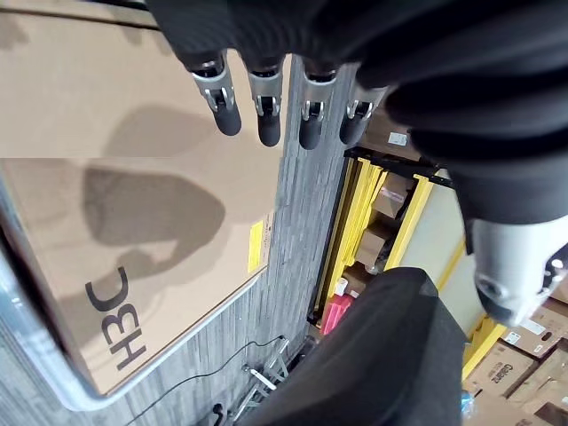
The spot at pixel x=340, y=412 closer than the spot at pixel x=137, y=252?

Yes.

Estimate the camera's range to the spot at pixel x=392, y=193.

1.635 metres.

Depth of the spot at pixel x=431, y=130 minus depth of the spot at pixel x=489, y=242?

-0.040 metres.

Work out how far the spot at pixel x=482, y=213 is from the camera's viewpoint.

0.106 metres.

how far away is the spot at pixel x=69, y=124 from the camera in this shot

0.227 metres.

